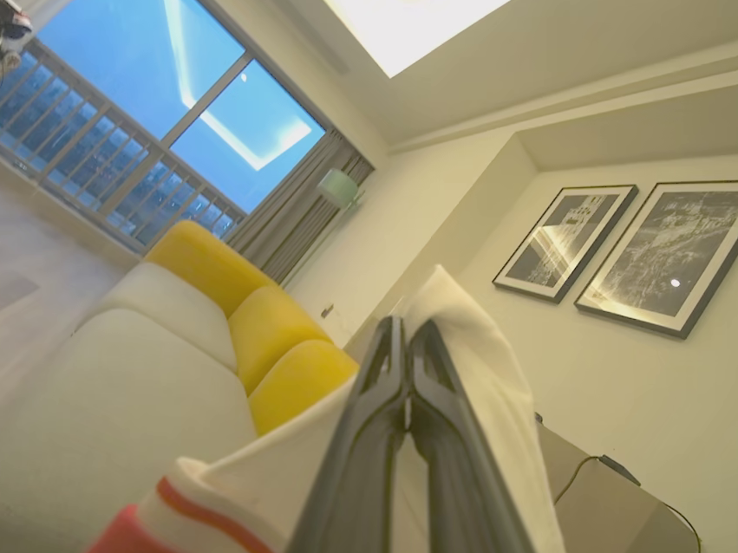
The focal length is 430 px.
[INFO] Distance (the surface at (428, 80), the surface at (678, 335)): 2.34m
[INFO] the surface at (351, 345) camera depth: 2.09m
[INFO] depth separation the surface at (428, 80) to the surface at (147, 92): 0.69m
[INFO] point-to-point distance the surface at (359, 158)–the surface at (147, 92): 1.80m
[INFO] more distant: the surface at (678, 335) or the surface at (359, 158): the surface at (359, 158)
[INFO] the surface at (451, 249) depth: 2.26m
